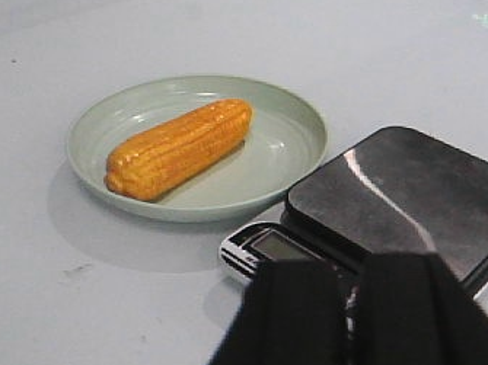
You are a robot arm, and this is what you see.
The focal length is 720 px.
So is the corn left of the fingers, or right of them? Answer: left
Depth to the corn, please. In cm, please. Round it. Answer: 50 centimetres
